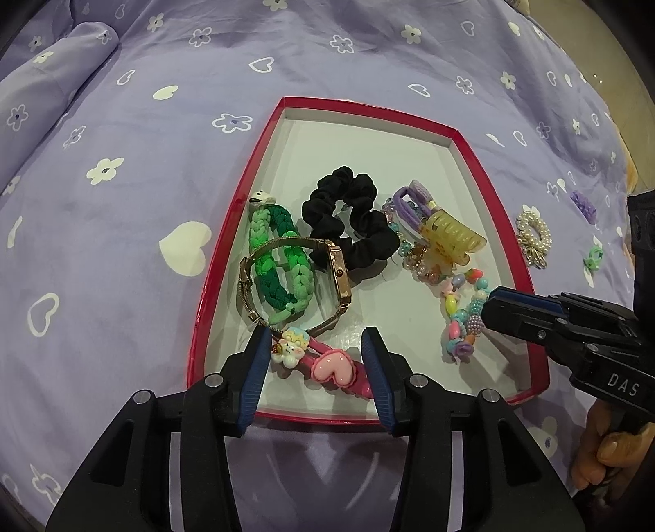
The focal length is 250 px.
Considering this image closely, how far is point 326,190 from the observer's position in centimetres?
17.3

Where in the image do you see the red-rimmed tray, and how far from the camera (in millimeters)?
(475, 169), 208 millimeters

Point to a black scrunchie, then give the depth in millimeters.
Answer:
(352, 221), 168 millimeters

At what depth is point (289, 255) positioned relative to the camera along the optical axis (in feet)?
0.49

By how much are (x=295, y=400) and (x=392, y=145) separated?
0.25 metres

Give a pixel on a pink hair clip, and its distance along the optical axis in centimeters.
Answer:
(324, 364), 11.8 centimeters

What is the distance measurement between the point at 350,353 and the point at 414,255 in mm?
80

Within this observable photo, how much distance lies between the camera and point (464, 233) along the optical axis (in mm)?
139

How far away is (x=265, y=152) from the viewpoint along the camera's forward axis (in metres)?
0.20

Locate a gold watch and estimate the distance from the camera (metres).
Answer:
(336,274), 0.131 metres

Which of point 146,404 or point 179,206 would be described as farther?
point 179,206

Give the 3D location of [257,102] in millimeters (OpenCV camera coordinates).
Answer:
(-69, -194, 242)

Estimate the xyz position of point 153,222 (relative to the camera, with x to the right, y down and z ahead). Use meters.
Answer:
(-0.118, -0.034, 0.154)

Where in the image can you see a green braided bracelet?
(283, 266)

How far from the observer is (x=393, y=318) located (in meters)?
0.15

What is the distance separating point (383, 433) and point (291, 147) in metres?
0.24

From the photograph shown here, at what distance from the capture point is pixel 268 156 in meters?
0.20

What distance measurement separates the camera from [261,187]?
187 mm

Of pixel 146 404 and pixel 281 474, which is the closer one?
pixel 146 404

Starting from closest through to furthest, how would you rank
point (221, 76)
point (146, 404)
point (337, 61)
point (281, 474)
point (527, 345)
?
point (146, 404)
point (281, 474)
point (527, 345)
point (221, 76)
point (337, 61)

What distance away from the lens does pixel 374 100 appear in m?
0.28

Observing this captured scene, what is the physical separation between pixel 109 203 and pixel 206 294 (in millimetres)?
141
